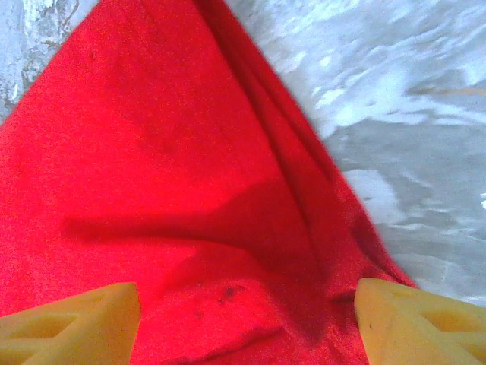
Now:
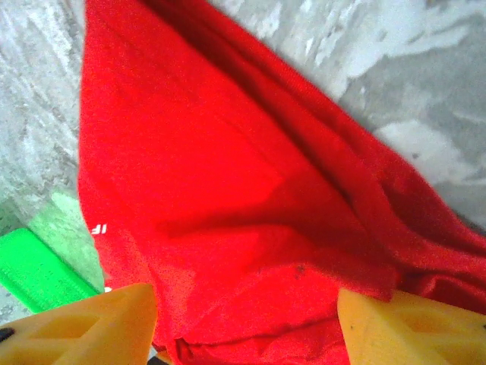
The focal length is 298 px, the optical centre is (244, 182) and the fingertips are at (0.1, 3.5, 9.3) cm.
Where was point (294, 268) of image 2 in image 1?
[221, 292]
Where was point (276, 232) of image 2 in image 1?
[219, 249]
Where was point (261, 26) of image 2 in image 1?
[281, 63]
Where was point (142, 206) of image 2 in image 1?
[67, 196]
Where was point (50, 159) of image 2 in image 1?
out of view
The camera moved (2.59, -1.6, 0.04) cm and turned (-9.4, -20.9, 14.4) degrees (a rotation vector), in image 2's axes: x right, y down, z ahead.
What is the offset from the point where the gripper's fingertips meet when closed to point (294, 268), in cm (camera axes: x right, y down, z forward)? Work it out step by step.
Match in image 1: (221, 292)
Lens distortion: small
With the camera's turn undone = (221, 292) rotated by (9.4, 20.9, -14.4) degrees = (353, 232)
Parallax in x = 353 − 294 = 59 px
Pixels from centre = 353 − 244 = 109 px
Depth = (focal length × move right − pixels from centre × move ahead) ÷ parallax = (298 × 2.59 − 109 × 0.04) ÷ 59 = (771.82 − 4.36) ÷ 59 = 767.46 ÷ 59 = 13.0 cm
Right of the camera = (x − centre x) × depth ÷ focal length = (294 − 244) × 13.0 ÷ 298 = 2.2 cm
Down from the camera = (y − centre y) × depth ÷ focal length = (268 − 182) × 13.0 ÷ 298 = 3.8 cm
Offset = (right, down, depth) − fingertips = (2.2, 3.8, 13.0) − (0.1, 3.5, 9.3) = (2.1, 0.3, 3.7) cm
Would closing now pinch that exact spot? no
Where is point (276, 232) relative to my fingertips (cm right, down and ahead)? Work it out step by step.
Match in image 1: (219, 249)
Lens distortion: small
With the camera's turn undone = (219, 249) rotated by (9.4, 20.9, -14.4) degrees = (340, 191)
Parallax in x = 340 − 276 = 64 px
Pixels from centre = 340 − 244 = 96 px
Depth = (focal length × move right − pixels from centre × move ahead) ÷ parallax = (298 × 2.59 − 96 × 0.04) ÷ 64 = (771.82 − 3.84) ÷ 64 = 767.98 ÷ 64 = 12.0 cm
Right of the camera = (x − centre x) × depth ÷ focal length = (276 − 244) × 12.0 ÷ 298 = 1.3 cm
Down from the camera = (y − centre y) × depth ÷ focal length = (232 − 182) × 12.0 ÷ 298 = 2.0 cm
Offset = (right, down, depth) − fingertips = (1.3, 2.0, 12.0) − (0.1, 3.5, 9.3) = (1.2, -1.5, 2.7) cm
Would closing now pinch that exact spot? no
